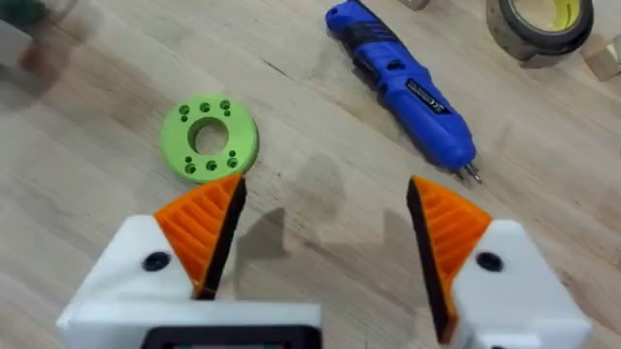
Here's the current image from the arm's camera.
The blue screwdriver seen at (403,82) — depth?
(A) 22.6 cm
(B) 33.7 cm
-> B
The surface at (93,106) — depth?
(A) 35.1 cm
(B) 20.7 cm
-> A
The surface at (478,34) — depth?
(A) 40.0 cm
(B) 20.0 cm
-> A
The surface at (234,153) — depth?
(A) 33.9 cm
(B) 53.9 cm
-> A
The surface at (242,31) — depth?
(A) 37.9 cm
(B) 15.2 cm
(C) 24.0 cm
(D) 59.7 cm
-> A
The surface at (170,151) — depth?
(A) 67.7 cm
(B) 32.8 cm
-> B
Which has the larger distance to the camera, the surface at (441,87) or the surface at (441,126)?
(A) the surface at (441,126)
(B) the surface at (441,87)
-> B
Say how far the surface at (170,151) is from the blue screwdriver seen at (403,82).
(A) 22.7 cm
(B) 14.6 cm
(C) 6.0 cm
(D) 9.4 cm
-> A
